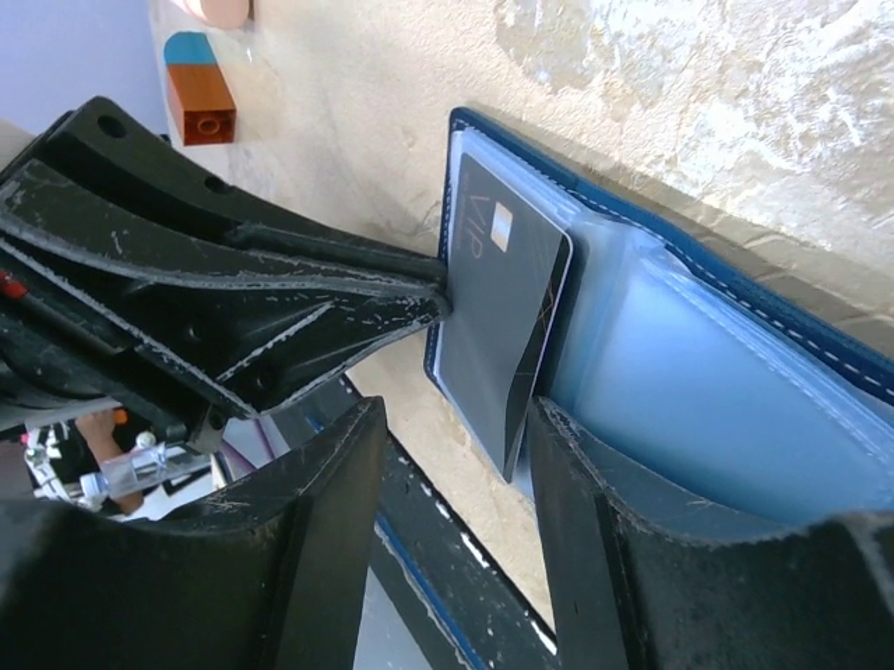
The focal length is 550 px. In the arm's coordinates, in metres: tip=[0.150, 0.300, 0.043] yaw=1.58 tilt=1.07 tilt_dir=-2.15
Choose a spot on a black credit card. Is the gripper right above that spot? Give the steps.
Black credit card: pixel (507, 251)
Going straight down, the gripper lands at: (504, 393)
Offset right in the image: about 0.001 m
Offset up in the image: about 0.042 m
Image right, in the arm's axes = (cos(yaw), sin(yaw)) = (cos(1.58), sin(1.58)) = (-0.009, 1.000)
Image up, in the arm's axes = (-sin(yaw), cos(yaw)) = (-1.000, -0.009)
Move = offset right * image right + offset up * image up = 0.001 * (-0.009, 1.000) + 0.042 * (-1.000, -0.009) = (-0.042, 0.001) m
Goal = tip + move = (0.150, 0.300) + (-0.042, 0.001) = (0.108, 0.301) m
Distance to move = sqrt((-0.042)^2 + 0.001^2) = 0.042 m
Lined up (within 0.02 m)? 0.042 >= 0.02, so no
